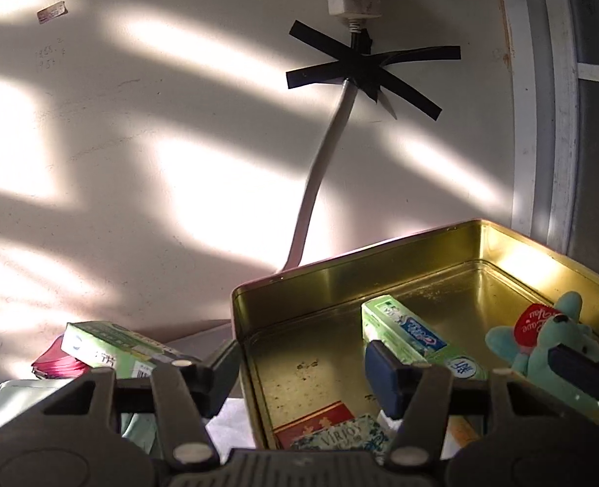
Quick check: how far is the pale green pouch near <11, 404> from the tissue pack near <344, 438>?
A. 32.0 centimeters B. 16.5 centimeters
A. 32.0 centimeters
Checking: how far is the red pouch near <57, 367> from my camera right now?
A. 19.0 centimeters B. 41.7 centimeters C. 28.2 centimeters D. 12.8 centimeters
C. 28.2 centimeters
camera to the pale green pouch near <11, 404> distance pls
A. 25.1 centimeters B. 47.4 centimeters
A. 25.1 centimeters
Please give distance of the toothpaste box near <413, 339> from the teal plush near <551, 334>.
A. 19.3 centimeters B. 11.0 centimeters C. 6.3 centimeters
B. 11.0 centimeters
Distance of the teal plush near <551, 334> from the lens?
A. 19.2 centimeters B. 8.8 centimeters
A. 19.2 centimeters
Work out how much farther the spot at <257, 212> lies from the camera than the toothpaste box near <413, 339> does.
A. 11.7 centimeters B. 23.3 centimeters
A. 11.7 centimeters
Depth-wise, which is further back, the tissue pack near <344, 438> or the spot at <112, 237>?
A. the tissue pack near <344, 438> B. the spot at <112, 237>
B. the spot at <112, 237>
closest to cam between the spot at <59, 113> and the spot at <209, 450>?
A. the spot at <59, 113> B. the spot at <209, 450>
B. the spot at <209, 450>
